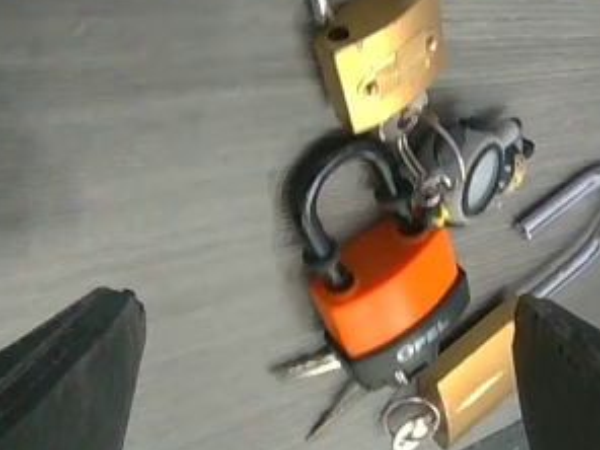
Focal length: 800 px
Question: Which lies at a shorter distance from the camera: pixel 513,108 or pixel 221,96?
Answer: Pixel 221,96 is in front.

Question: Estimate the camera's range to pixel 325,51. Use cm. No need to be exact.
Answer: It's roughly 17 centimetres from the lens.

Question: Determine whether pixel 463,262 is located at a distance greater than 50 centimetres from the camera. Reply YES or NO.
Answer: NO

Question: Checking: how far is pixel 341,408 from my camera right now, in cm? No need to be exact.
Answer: About 29 centimetres.

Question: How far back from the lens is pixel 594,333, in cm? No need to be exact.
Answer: It's 11 centimetres away.

